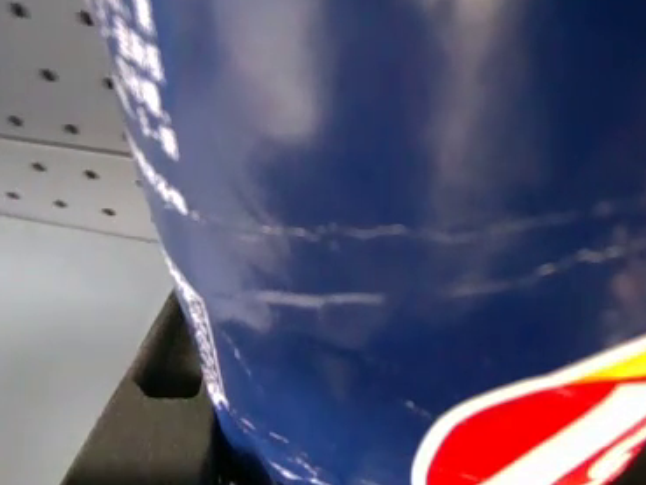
Tell me how far into the scene the surface at column 112, row 142 sits, measured from the camera. (Unit: cm) Round it. Return JSON.
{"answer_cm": 23}

Tell which is farther away: the surface at column 125, row 267 or the surface at column 65, row 109. Return JSON.
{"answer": "surface at column 125, row 267"}

The surface at column 6, row 25 or the surface at column 63, row 193, farther from camera? Return JSON.
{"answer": "surface at column 63, row 193"}

What is the direct line distance between the surface at column 0, row 60 and the surface at column 63, row 193 (cm)? Round it. Return JSON.
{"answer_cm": 7}

